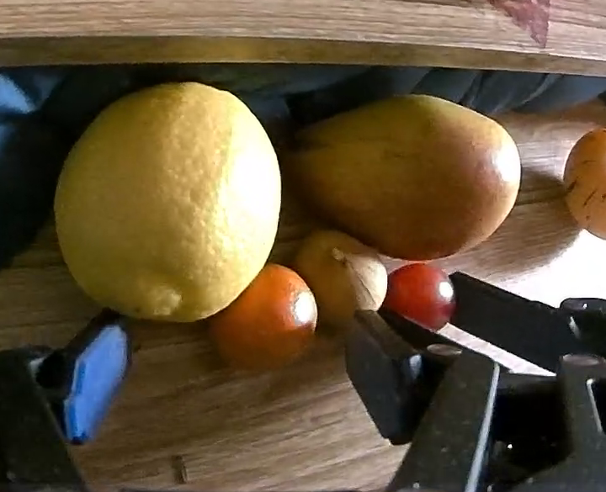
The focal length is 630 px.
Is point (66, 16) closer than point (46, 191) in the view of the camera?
Yes

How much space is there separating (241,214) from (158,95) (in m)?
0.033

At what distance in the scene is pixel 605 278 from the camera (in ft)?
0.831

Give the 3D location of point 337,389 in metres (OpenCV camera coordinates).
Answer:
(0.011, 0.043, 0.184)

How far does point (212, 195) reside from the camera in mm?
133

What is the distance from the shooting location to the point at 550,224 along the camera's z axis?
24.6 centimetres

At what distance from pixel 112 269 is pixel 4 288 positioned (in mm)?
42

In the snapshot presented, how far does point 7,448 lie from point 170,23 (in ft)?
0.295

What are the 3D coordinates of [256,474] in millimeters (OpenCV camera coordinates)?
(-12, 64, 166)

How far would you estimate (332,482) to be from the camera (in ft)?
0.574

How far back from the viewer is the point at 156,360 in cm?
16.3

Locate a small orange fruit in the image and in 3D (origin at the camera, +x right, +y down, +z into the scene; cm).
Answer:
(264, 317), at (-0.9, 1.8, 15.5)

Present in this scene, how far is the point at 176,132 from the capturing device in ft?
0.427

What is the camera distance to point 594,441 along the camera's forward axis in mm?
72

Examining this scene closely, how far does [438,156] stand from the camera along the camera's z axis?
17.0cm

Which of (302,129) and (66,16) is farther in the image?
(302,129)

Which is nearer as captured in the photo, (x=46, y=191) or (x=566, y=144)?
(x=46, y=191)
